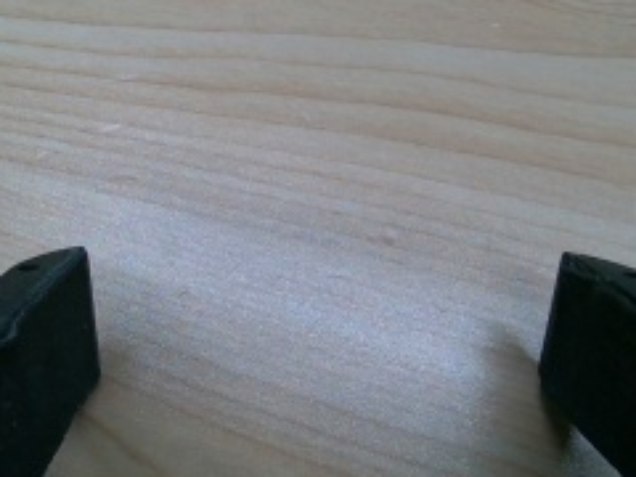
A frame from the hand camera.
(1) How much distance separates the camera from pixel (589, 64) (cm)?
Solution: 14.3 cm
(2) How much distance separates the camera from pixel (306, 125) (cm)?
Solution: 12.8 cm
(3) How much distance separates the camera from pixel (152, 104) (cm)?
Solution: 12.8 cm
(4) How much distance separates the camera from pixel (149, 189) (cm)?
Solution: 11.7 cm
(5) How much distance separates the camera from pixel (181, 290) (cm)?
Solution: 10.6 cm
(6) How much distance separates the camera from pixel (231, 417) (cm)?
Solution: 9.6 cm
